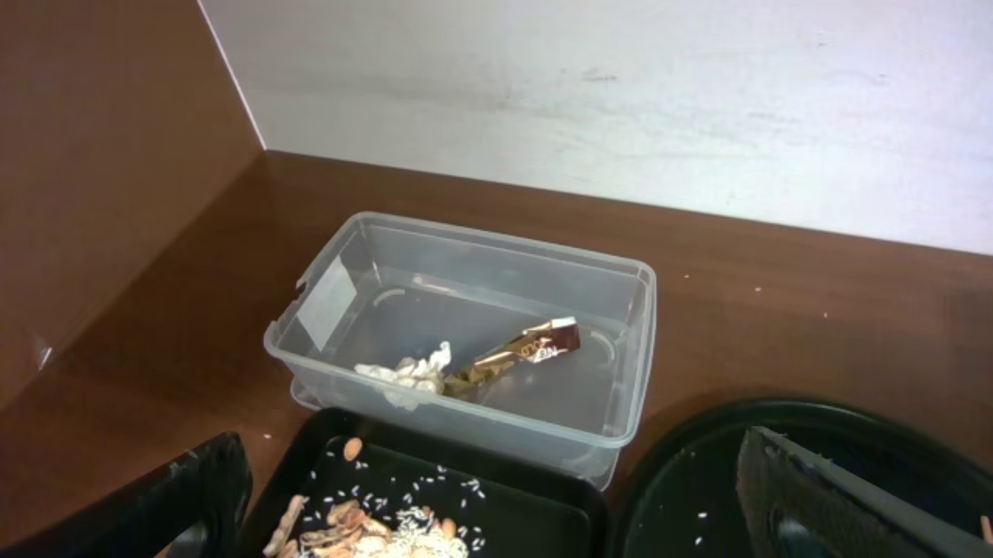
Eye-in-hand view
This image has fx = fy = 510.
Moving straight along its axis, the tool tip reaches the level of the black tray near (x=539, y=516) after 22 centimetres.
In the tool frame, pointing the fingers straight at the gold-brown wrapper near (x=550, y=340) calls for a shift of 5 centimetres to the right and 20 centimetres down.
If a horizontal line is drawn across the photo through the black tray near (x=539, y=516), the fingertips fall above it.
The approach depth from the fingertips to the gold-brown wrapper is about 35 centimetres.
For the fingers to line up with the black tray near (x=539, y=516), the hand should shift 3 centimetres to the right.
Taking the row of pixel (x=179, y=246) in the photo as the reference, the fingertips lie below it.
